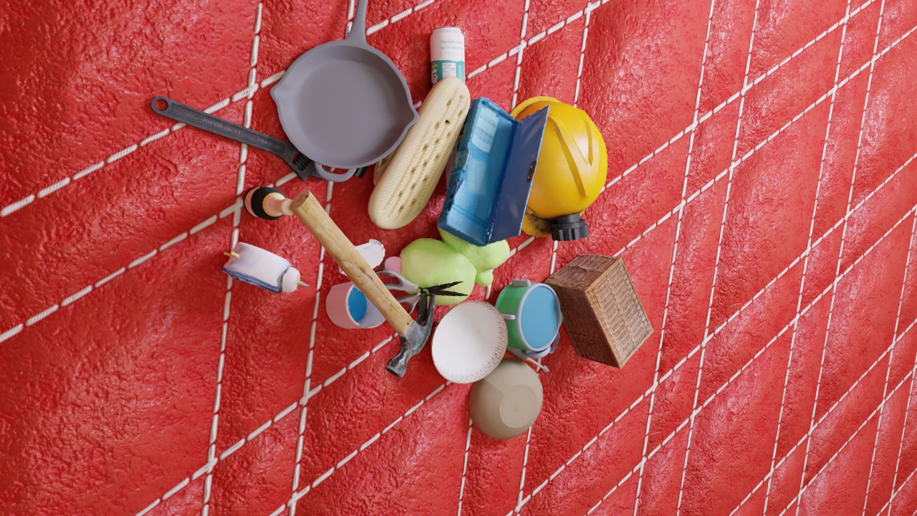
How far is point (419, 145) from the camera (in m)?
1.00
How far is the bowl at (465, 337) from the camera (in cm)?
112.7
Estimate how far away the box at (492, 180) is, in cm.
101.0
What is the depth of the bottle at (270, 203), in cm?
89.3
